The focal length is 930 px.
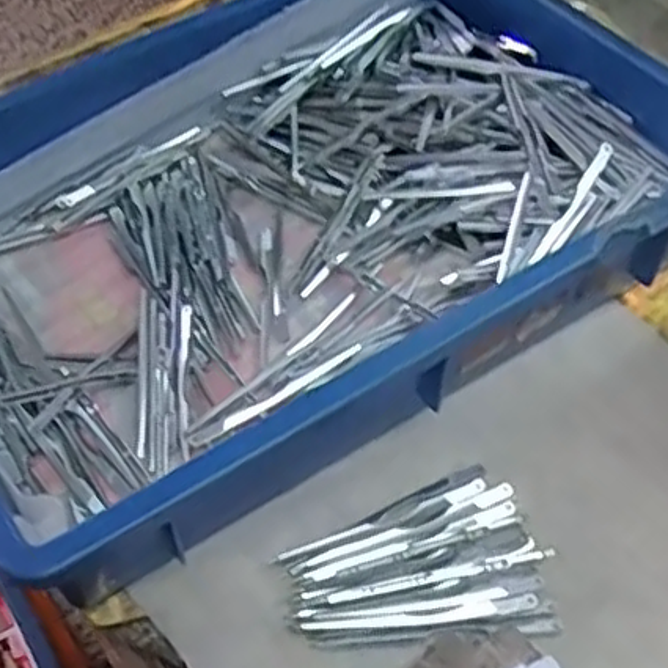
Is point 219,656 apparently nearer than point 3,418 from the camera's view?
Yes

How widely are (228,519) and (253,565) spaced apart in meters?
0.025

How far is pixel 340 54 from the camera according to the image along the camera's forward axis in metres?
0.591

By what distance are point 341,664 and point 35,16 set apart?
4.546 ft

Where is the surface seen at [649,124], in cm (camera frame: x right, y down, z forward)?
(17.1, -11.2, 52.9)

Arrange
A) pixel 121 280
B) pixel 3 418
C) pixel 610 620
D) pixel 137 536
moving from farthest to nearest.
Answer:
pixel 121 280
pixel 3 418
pixel 610 620
pixel 137 536

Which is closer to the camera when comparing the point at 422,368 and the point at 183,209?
the point at 422,368

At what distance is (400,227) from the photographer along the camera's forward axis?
20.98 inches

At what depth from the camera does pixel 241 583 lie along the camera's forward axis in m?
0.409

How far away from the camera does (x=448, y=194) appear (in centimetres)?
53.7

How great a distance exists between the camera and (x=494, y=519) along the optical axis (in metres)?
0.424

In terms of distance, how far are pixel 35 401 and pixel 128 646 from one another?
0.422 feet

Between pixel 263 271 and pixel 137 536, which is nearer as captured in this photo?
pixel 137 536

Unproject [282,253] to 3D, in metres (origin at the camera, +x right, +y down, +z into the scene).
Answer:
(-0.030, -0.045, 0.532)

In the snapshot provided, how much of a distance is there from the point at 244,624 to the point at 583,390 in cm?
21.1

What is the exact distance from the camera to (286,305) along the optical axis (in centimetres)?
50.9

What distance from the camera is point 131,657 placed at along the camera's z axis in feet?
1.325

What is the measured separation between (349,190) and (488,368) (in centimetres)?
13.6

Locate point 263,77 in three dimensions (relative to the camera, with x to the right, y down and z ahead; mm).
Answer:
(-44, -156, 589)

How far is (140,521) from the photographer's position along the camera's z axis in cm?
35.4

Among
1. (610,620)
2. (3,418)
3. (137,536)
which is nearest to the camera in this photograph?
(137,536)

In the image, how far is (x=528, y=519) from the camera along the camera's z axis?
1.400ft

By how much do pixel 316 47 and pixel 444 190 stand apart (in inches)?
5.17
